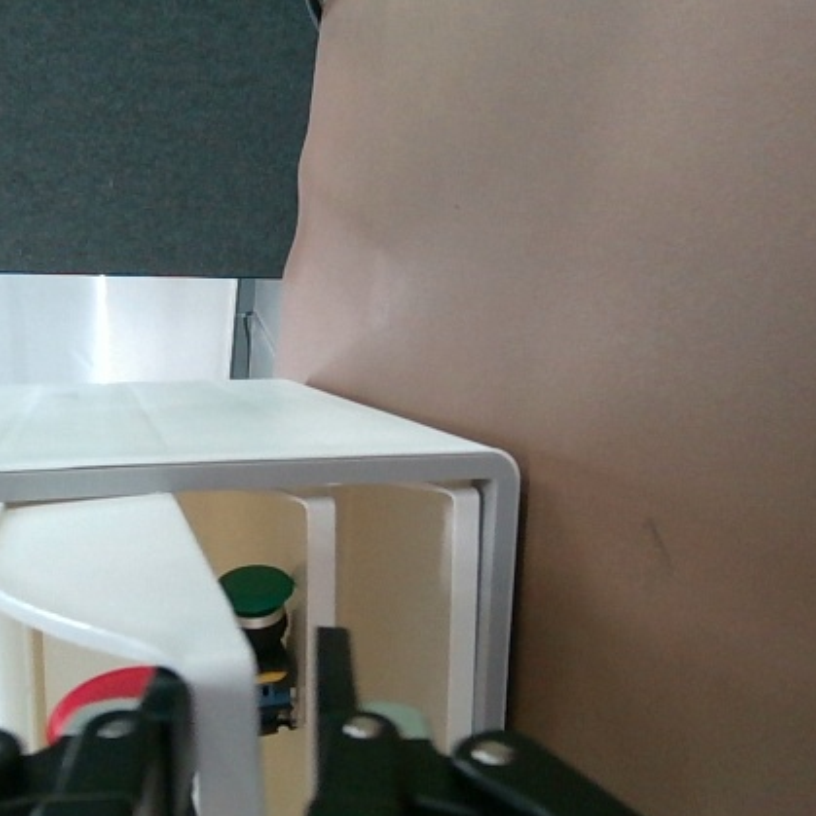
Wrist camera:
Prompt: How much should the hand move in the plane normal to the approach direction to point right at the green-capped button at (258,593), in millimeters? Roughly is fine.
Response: Move 11 millimeters to the left and 43 millimeters down.

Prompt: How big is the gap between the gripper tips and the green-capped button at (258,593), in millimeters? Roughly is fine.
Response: Estimated at 201 millimeters.

